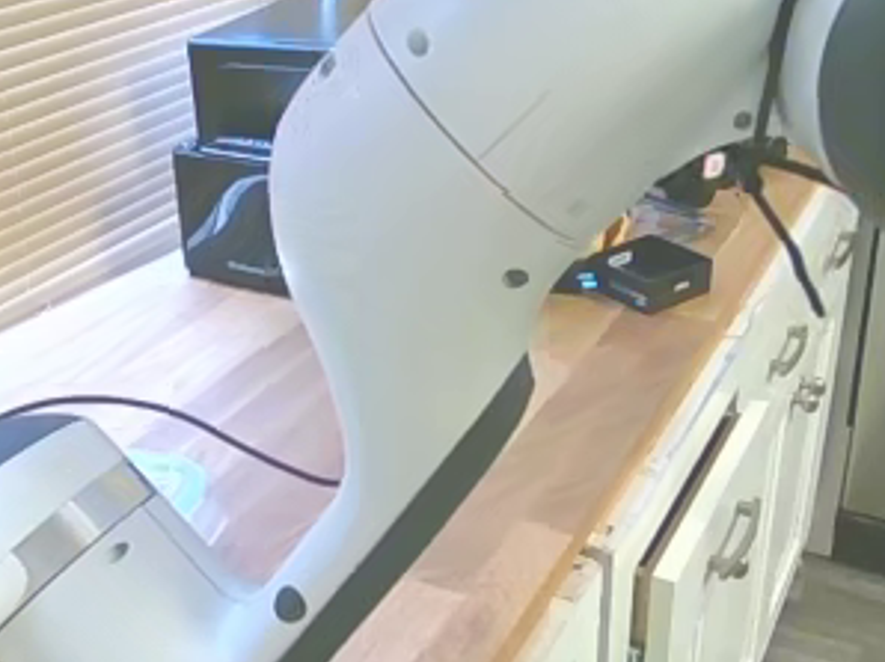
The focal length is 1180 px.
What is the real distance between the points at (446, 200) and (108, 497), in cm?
20.8
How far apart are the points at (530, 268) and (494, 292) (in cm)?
1.3
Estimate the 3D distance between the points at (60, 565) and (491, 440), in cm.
18.0
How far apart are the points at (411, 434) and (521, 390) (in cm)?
4.4
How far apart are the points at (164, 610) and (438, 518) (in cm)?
12.7
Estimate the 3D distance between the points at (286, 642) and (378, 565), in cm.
5.3
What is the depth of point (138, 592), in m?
0.464
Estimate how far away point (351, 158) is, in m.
0.357
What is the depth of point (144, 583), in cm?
46.6
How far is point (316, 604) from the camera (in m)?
0.432
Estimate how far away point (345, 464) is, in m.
0.412
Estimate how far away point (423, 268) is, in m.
0.362
